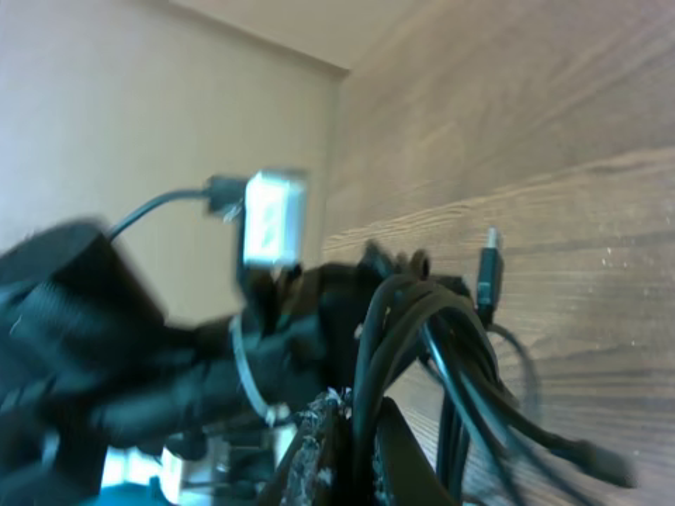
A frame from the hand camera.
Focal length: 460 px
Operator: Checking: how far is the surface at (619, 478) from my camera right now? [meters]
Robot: 0.346
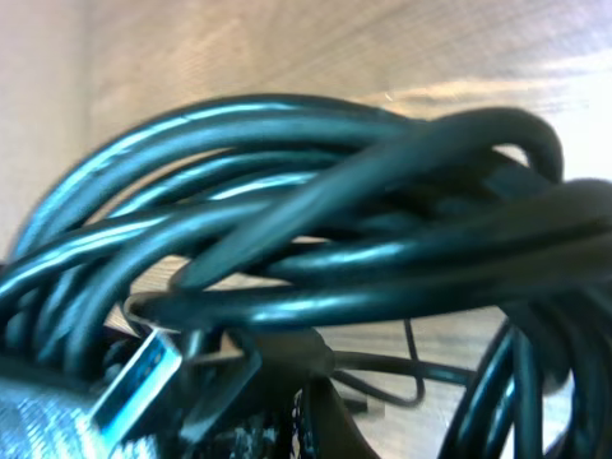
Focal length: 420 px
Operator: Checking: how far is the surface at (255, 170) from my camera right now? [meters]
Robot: 0.074
